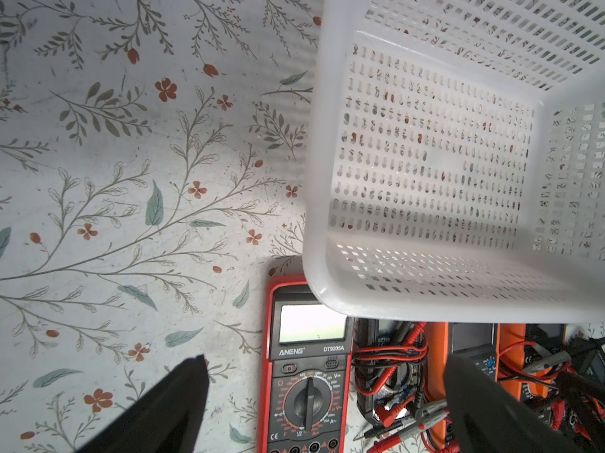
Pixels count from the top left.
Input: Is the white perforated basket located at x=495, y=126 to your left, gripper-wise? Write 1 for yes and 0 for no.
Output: 0
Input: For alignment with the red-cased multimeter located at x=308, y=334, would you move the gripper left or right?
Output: Left.
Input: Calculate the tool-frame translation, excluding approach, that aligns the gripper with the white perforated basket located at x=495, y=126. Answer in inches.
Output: You'd move 8.4 inches right and 1.9 inches up.
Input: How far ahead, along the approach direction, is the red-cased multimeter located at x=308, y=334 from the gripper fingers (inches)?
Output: 4.0 inches along the approach axis.
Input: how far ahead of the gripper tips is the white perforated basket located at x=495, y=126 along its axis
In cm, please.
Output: Looks like 26.8 centimeters.
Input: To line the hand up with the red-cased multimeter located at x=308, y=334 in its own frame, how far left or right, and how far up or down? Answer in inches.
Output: You'd move 0.5 inches left and 3.9 inches down.
